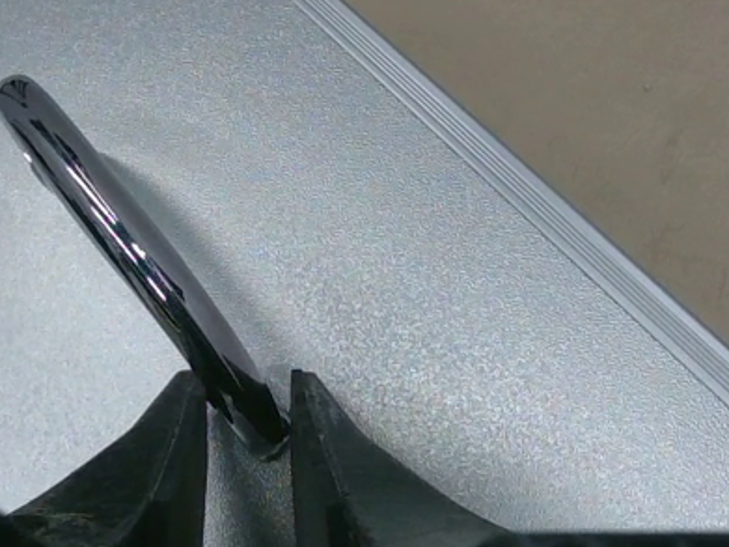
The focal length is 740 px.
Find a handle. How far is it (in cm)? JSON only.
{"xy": [58, 150], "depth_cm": 12.5}
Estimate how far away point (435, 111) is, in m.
0.159
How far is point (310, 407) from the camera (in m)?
0.119
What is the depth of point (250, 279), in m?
0.158
